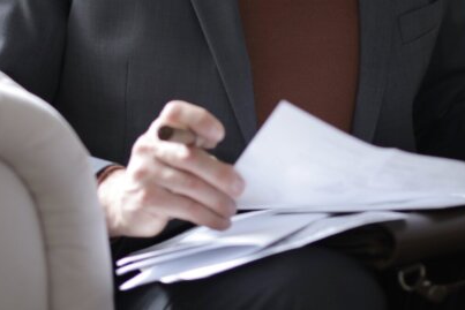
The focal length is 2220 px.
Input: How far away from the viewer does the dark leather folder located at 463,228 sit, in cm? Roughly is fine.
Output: Maybe 180 cm.
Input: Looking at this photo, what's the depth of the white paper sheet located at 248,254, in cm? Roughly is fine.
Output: It's 175 cm away.
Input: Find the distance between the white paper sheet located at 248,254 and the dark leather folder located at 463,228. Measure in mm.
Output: Approximately 180 mm.
